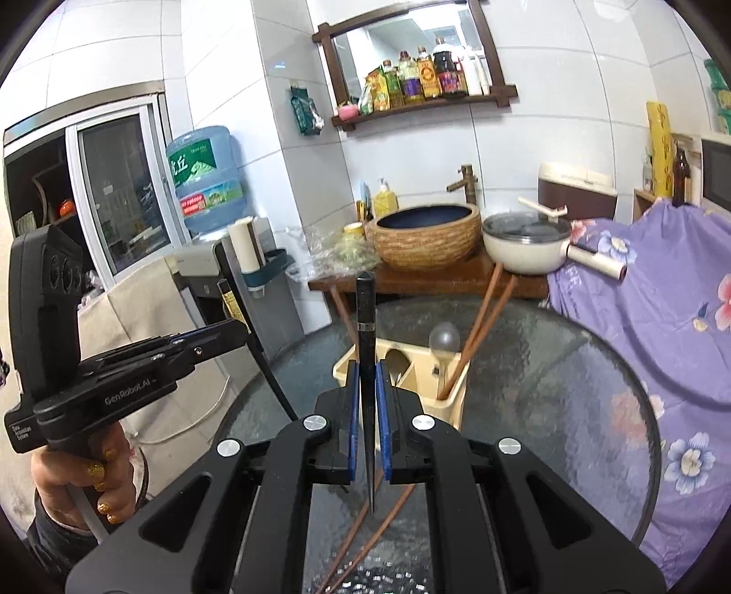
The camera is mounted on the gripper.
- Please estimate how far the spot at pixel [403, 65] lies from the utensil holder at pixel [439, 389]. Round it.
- about 110 cm
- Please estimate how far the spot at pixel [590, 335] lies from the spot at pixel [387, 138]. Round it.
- about 104 cm
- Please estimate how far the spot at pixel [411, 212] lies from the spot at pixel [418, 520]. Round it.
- about 101 cm
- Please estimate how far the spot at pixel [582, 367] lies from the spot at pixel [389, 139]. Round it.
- about 107 cm
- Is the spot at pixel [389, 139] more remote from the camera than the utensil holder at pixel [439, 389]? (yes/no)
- yes
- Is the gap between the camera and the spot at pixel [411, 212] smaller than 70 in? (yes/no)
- yes
